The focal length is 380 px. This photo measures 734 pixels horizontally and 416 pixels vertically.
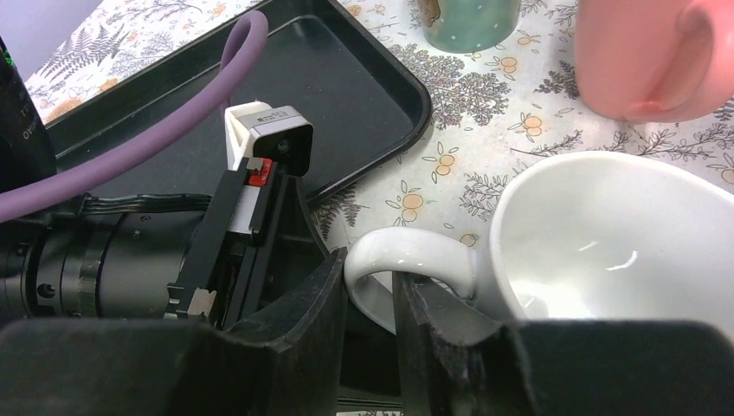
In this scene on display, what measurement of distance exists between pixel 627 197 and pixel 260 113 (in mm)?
181

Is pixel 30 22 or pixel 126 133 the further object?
pixel 30 22

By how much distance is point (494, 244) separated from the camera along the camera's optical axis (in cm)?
11.9

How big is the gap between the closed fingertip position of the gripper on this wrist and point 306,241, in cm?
3.5

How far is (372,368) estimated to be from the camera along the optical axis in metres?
0.147

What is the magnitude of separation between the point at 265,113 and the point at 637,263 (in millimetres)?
195

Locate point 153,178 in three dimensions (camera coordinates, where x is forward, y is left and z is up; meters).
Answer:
(0.307, 0.179, 0.028)

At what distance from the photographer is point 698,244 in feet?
0.421

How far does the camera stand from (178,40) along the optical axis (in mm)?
410

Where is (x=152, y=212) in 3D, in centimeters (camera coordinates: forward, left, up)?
(15.5, 9.1, 0.0)

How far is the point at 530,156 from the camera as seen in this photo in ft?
0.759

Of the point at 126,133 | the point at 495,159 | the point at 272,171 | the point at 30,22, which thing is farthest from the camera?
the point at 30,22

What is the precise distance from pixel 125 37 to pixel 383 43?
339 mm

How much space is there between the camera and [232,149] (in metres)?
0.189

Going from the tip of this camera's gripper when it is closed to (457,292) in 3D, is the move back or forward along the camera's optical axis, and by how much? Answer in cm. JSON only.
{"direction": "back", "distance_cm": 2.9}

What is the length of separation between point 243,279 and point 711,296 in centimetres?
16.3

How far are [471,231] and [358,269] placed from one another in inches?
4.46

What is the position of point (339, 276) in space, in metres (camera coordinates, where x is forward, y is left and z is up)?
(0.120, 0.010, -0.021)

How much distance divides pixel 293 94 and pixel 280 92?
1.5cm

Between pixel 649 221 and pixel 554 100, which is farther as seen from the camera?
pixel 554 100

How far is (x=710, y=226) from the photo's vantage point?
0.125m

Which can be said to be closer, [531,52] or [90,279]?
[90,279]

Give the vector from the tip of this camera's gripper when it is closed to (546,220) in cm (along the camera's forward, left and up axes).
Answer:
(0.6, -7.4, 1.5)

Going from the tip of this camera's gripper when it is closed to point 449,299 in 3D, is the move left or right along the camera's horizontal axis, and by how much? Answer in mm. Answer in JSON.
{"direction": "right", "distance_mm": 20}

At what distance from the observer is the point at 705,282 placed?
12.7cm

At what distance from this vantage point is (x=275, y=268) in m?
0.156

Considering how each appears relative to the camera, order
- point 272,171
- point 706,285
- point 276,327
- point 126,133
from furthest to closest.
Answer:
point 126,133 > point 272,171 > point 706,285 > point 276,327
